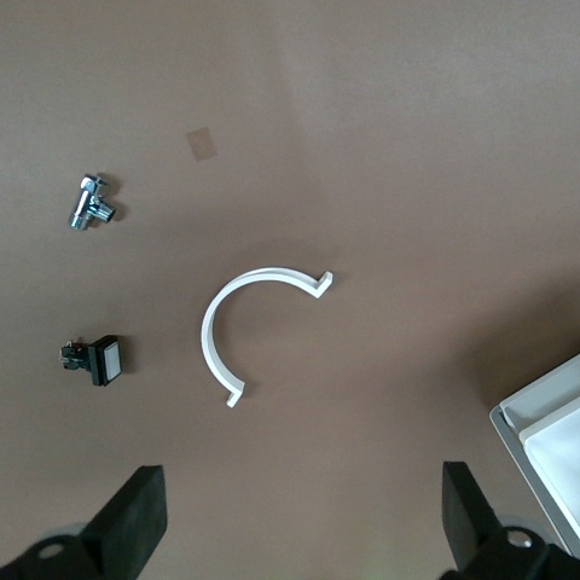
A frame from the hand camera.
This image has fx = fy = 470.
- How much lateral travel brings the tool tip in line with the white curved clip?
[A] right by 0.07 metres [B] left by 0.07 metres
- [B] left by 0.07 metres
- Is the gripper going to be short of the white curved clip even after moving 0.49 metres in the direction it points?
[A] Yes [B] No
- [B] No
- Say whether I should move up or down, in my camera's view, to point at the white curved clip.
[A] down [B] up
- [B] up
